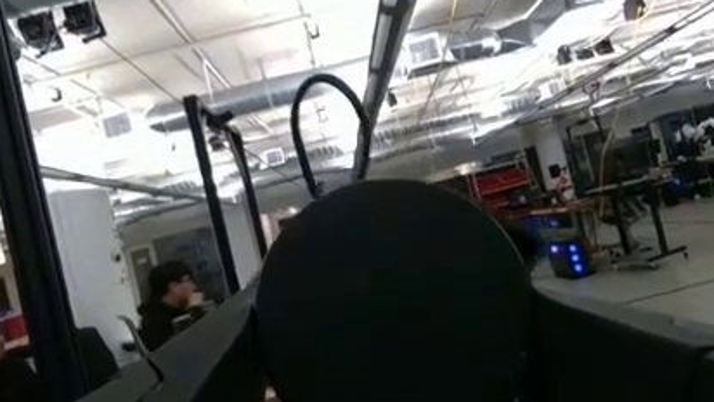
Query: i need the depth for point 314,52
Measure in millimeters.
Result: Approximately 4700 mm.
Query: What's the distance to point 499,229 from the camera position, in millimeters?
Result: Approximately 94 mm.
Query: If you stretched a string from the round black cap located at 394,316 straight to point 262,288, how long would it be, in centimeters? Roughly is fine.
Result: Approximately 2 cm.
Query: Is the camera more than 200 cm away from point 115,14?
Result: Yes.
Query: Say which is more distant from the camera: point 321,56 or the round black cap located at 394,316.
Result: Point 321,56.
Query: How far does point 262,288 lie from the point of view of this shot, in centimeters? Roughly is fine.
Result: Approximately 9 cm.
